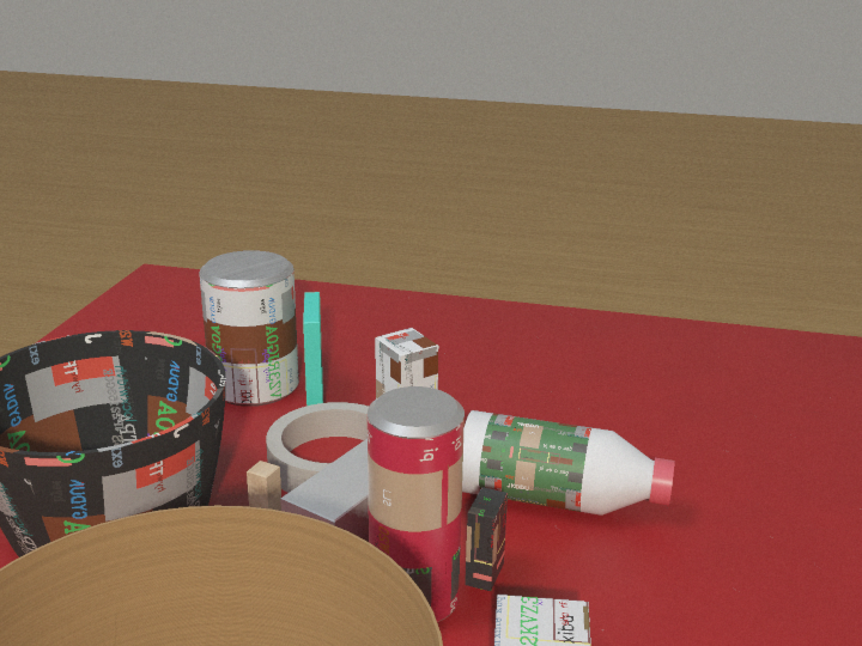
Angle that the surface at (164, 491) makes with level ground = 79°
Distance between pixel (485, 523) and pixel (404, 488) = 3 inches
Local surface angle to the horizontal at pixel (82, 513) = 79°
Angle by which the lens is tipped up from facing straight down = 66°
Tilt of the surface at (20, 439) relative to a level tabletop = 78°
